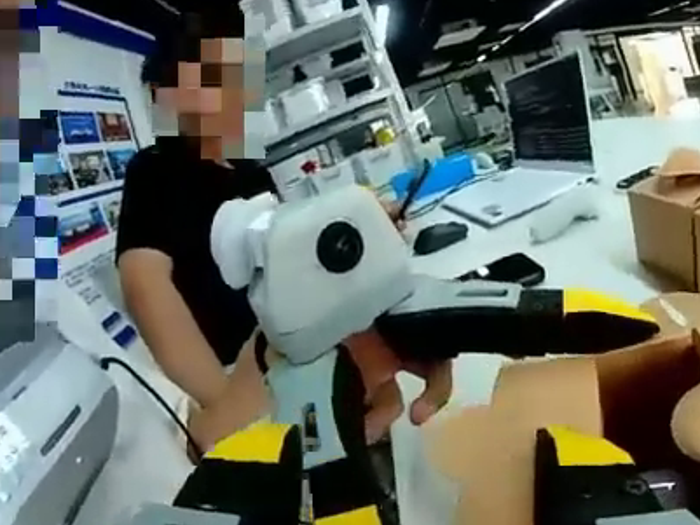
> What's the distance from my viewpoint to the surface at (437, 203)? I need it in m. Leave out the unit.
0.933
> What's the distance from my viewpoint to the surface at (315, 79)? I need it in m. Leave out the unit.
2.163
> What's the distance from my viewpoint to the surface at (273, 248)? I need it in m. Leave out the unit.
0.148
